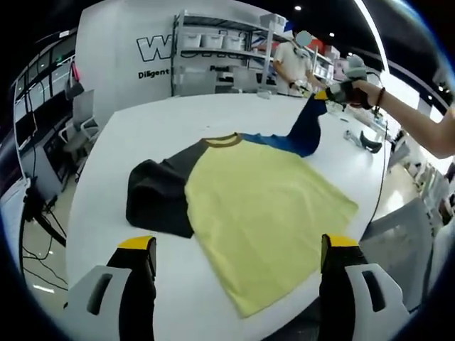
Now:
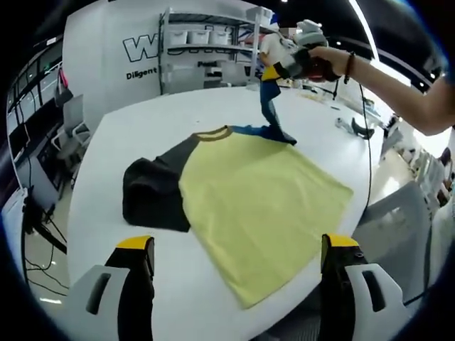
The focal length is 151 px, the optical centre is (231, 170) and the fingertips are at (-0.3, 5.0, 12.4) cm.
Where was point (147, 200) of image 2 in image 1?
[151, 203]
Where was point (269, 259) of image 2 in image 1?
[271, 270]
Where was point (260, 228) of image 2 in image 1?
[264, 239]
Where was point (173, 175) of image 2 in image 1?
[179, 179]
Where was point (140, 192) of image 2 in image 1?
[145, 195]
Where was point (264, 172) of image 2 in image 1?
[271, 182]
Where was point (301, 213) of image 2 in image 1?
[305, 225]
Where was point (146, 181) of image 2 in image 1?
[152, 184]
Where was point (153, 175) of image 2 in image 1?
[160, 178]
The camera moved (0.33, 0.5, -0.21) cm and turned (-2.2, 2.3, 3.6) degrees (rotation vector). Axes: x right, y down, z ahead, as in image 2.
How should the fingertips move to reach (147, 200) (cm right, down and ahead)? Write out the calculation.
Same point in image 1: (151, 203)
Lens distortion: too large to triangulate
Depth by eye ≈ 25.5 cm
Right of the camera ≈ -16.0 cm
Down from the camera ≈ 5.8 cm
From the fingertips = (right, down, depth) - fingertips = (-16.0, 5.8, 25.5) - (-0.3, 5.0, 12.4) = (-15.7, 0.8, 13.1) cm
Between the fingers? no
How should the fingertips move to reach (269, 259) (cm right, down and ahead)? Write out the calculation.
Same point in image 1: (271, 270)
Lens distortion: too large to triangulate
Depth by eye ≈ 19.8 cm
Right of the camera ≈ 6.0 cm
Down from the camera ≈ 13.7 cm
From the fingertips = (right, down, depth) - fingertips = (6.0, 13.7, 19.8) - (-0.3, 5.0, 12.4) = (6.3, 8.7, 7.4) cm
Between the fingers? no
